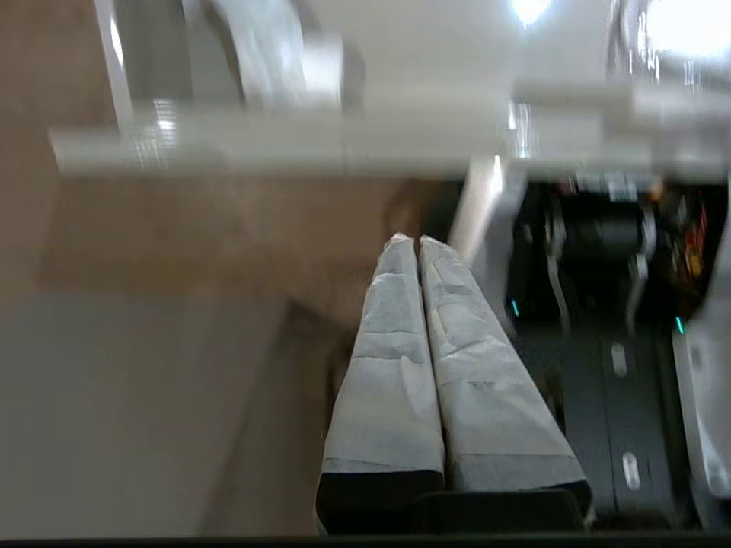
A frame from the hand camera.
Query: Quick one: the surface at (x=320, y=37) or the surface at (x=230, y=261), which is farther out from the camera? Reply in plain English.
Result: I think the surface at (x=230, y=261).
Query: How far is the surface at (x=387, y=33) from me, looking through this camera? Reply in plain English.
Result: I'd say 20.9 inches.
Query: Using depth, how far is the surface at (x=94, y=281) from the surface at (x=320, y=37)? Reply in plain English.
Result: It comes to 31.6 inches.
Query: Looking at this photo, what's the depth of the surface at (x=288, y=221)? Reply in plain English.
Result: Around 39.8 inches.
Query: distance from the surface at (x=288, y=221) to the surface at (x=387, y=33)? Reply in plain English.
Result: It comes to 21.0 inches.
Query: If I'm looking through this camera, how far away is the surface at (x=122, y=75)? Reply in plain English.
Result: Somewhere near 16.8 inches.
